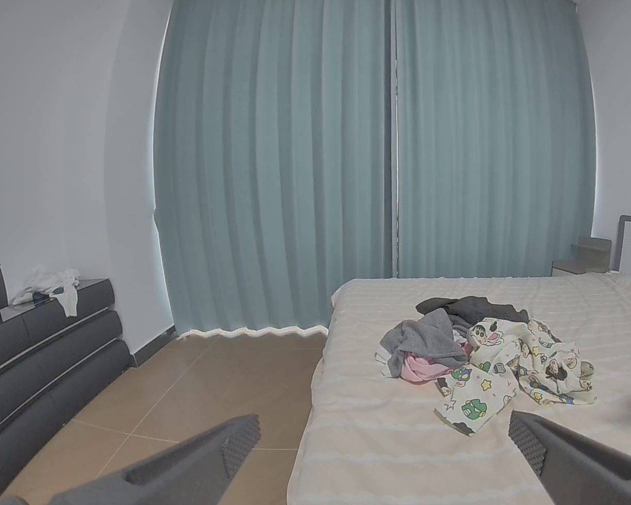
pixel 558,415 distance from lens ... 0.29 m
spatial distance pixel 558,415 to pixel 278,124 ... 1.89 m
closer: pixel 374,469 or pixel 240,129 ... pixel 374,469
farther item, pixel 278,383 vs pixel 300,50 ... pixel 300,50
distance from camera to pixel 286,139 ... 1.67 m
